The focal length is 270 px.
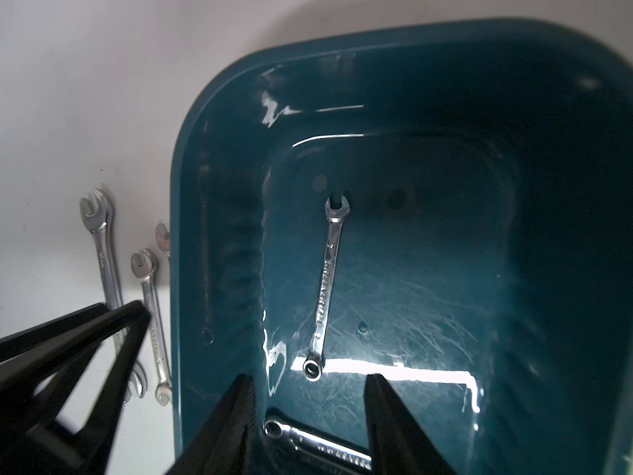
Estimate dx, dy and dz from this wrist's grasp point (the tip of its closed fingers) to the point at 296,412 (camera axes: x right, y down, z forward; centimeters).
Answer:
(-1.0, 6.2, 8.8)

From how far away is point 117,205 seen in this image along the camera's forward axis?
21.4cm

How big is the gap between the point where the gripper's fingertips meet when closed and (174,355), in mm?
75

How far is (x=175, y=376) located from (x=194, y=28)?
20.5 centimetres

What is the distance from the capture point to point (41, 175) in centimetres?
23.8

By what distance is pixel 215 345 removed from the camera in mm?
150

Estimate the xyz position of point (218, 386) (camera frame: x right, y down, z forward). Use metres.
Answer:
(-0.058, 0.082, 0.155)

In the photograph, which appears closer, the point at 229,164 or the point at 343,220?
the point at 229,164

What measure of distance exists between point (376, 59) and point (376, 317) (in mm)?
124

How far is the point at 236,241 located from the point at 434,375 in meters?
0.135

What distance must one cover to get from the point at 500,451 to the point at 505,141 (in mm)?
146

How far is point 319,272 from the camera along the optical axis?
0.551 feet

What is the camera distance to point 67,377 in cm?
11.5

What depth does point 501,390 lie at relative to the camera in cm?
14.3

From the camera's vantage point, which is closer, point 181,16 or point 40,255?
point 181,16

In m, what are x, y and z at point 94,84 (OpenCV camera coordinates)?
(-0.183, -0.117, 0.209)

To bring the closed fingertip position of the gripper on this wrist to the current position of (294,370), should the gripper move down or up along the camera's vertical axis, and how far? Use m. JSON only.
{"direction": "down", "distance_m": 0.034}

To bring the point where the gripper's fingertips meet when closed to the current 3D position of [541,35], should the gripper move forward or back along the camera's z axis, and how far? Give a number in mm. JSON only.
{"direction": "back", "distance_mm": 20}

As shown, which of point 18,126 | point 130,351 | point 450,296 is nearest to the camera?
point 130,351

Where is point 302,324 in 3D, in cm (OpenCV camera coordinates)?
(-1.0, 5.4, 17.6)

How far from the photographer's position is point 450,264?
147mm

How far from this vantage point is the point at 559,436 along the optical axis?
108 millimetres

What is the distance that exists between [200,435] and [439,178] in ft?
0.469

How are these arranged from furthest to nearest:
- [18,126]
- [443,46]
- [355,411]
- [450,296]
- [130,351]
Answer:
1. [18,126]
2. [355,411]
3. [450,296]
4. [130,351]
5. [443,46]

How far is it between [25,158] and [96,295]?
145 millimetres

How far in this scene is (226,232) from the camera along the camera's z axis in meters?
0.146

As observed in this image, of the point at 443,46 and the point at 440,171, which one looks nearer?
the point at 443,46
